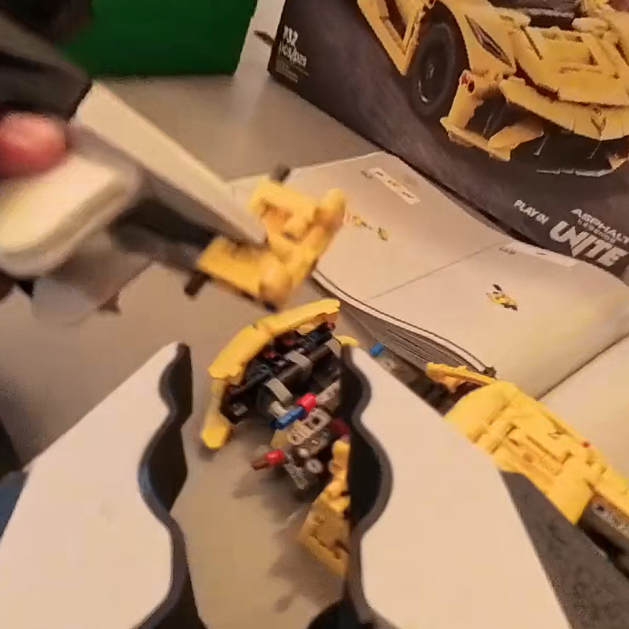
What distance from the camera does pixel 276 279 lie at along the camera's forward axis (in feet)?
0.559

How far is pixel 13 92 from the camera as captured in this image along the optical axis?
6.62 inches

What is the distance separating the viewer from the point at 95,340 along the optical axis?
0.983 feet

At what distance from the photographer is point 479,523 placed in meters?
0.081

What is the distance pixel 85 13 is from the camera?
10.51 inches

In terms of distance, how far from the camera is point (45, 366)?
277mm
